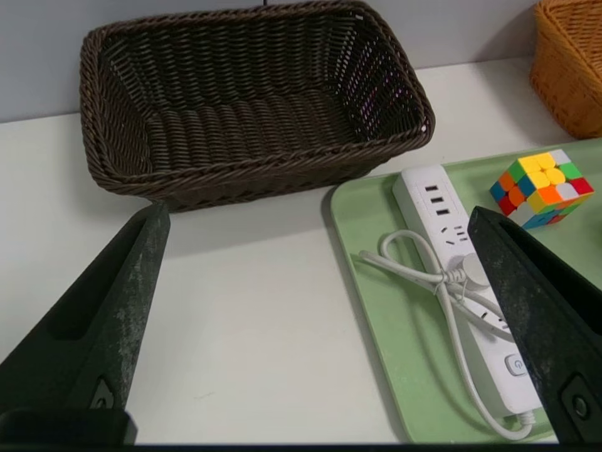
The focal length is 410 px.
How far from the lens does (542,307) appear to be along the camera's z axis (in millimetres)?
88

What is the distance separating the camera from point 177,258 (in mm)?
382

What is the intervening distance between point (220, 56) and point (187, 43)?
1.45 inches

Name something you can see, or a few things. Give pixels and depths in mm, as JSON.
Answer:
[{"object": "table", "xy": [319, 213], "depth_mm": 421}]

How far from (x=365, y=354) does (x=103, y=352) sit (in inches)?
11.99

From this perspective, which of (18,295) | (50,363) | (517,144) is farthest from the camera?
(517,144)

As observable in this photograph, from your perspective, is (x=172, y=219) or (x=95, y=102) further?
(x=172, y=219)

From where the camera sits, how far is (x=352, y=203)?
0.43 metres

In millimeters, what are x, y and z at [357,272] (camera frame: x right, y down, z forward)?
(54, 44, 388)

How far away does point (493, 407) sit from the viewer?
0.32 meters

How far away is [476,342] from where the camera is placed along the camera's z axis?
1.093ft

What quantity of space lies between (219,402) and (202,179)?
0.18 m

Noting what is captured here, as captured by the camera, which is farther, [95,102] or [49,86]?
[49,86]

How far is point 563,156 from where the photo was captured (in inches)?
16.05

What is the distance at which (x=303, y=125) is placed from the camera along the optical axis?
0.46 metres

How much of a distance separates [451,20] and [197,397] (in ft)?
1.63

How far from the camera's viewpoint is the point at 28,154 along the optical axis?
430 millimetres

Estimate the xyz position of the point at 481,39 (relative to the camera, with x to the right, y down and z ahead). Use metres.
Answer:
(0.235, -0.241, 0.530)
